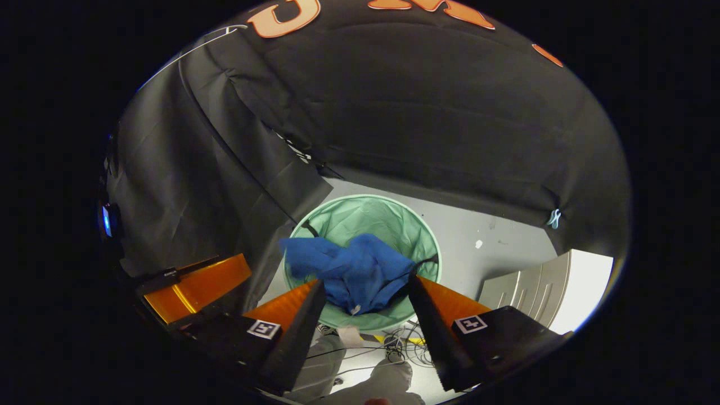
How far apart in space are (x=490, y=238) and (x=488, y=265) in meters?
0.18

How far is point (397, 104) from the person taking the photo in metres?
0.55

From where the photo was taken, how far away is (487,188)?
774 mm

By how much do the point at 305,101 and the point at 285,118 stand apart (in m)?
0.20

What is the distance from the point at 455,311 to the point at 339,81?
73.9cm

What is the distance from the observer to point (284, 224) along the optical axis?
43.07 inches

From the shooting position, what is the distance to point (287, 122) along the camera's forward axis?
797 mm

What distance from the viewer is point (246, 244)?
2.772 ft

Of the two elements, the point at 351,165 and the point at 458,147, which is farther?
the point at 351,165

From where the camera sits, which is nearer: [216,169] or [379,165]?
[216,169]

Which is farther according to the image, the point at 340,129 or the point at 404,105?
the point at 340,129

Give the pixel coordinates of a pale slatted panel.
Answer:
[534, 287]

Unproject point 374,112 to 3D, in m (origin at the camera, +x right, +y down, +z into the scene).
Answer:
(0.049, -0.420, 0.617)

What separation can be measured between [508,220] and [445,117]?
31.26 inches

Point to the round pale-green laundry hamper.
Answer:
(388, 216)

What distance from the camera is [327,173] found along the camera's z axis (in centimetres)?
119.6

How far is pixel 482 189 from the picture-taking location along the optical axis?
79.6cm

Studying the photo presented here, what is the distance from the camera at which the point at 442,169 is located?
78.9 cm

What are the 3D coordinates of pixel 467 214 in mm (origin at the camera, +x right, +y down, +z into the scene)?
(618, 51, 933)

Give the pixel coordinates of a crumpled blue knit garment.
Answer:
(354,269)
